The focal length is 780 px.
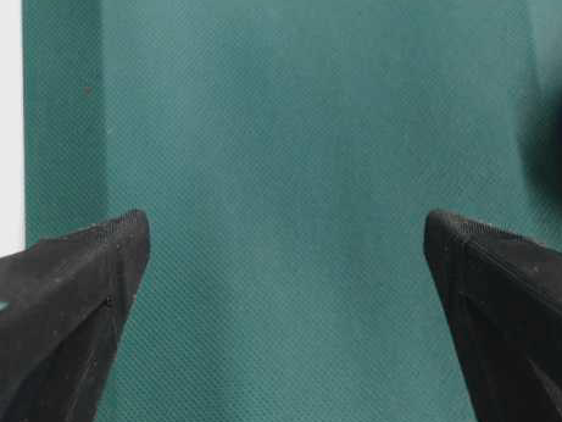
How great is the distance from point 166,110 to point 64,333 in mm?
137

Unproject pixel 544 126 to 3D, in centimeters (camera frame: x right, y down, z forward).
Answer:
(8.2, -2.6, 24.3)

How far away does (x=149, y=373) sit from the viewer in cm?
23.0

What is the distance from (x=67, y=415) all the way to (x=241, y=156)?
129 millimetres

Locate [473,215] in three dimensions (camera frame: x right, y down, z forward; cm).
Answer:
(5.9, 0.1, 23.8)

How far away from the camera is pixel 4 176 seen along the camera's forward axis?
20.3 centimetres

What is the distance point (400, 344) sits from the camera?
231 millimetres

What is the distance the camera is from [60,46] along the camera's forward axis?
254 mm

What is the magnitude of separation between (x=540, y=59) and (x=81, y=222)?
0.505 feet

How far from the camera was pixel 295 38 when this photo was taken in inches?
9.94

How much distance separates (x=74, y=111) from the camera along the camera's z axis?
0.818 feet

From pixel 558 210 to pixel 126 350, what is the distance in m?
0.137

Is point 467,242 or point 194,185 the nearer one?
point 467,242

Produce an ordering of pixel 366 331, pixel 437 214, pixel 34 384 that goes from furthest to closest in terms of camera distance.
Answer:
pixel 366 331 → pixel 437 214 → pixel 34 384

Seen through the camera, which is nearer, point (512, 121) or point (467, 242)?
point (467, 242)

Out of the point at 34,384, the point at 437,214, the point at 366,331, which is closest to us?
the point at 34,384

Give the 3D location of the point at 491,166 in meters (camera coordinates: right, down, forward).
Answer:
(0.065, -0.014, 0.241)

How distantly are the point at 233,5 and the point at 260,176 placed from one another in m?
0.059

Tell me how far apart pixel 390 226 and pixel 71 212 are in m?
0.099

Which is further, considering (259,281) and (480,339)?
(259,281)

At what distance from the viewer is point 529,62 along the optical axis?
248 millimetres

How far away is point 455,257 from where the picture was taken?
0.142 meters

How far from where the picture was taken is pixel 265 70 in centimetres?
25.0
